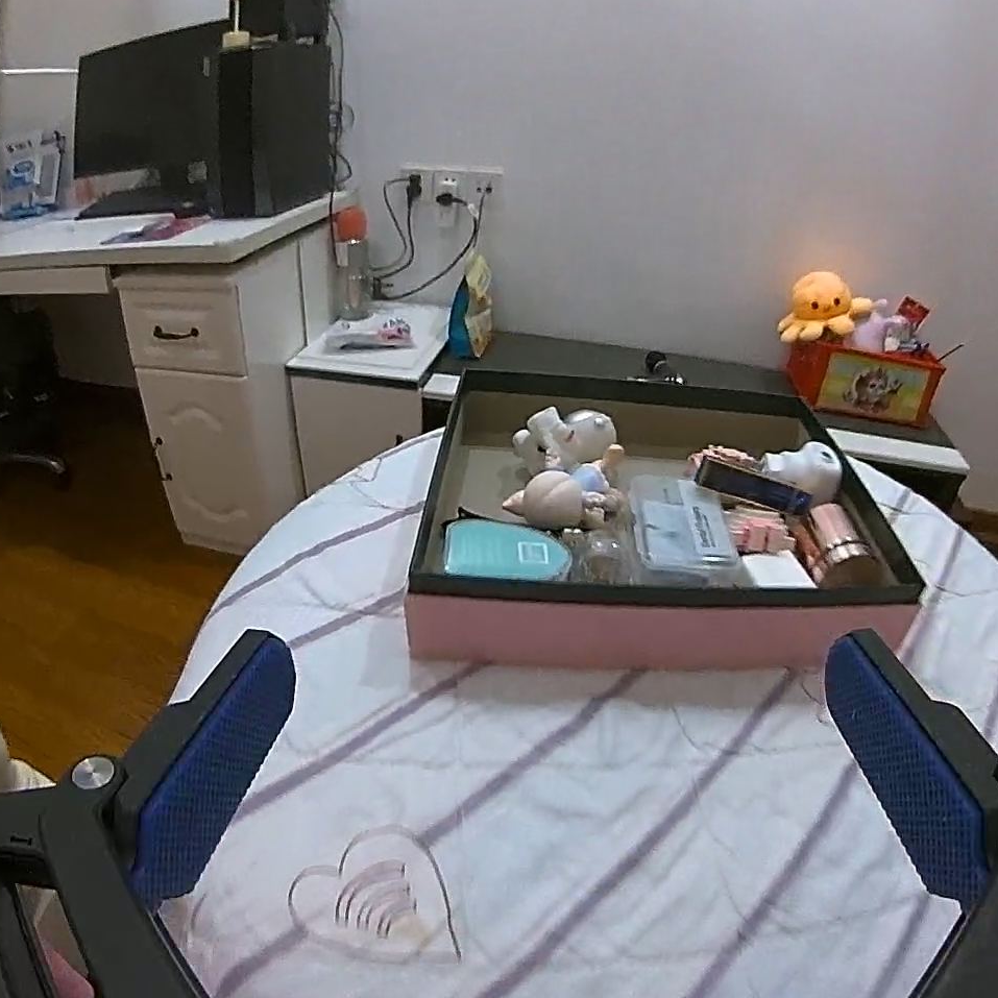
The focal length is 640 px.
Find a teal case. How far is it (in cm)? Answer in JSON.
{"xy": [508, 549], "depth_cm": 34.5}
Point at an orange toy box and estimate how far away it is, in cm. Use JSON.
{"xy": [868, 385], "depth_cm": 129.4}
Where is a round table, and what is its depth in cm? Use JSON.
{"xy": [675, 807], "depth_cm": 25.4}
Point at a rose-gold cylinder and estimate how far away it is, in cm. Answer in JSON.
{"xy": [836, 536], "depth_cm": 36.3}
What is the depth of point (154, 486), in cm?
152.1
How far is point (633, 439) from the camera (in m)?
0.513
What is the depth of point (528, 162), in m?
1.359
